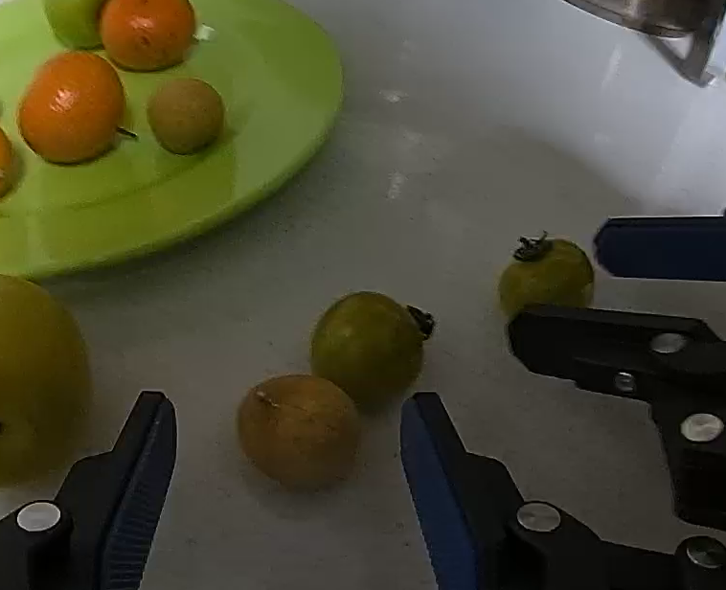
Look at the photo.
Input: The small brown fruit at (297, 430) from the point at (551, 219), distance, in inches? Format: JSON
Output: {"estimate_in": 5.3}
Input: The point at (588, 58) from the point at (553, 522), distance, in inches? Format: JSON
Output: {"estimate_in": 12.3}
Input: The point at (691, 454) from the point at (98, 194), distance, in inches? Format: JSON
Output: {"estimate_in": 7.4}
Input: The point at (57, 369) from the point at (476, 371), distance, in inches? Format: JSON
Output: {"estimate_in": 4.3}
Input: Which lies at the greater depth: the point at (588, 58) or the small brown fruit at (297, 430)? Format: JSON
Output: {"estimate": "point at (588, 58)"}
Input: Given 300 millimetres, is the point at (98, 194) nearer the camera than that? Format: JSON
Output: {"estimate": true}
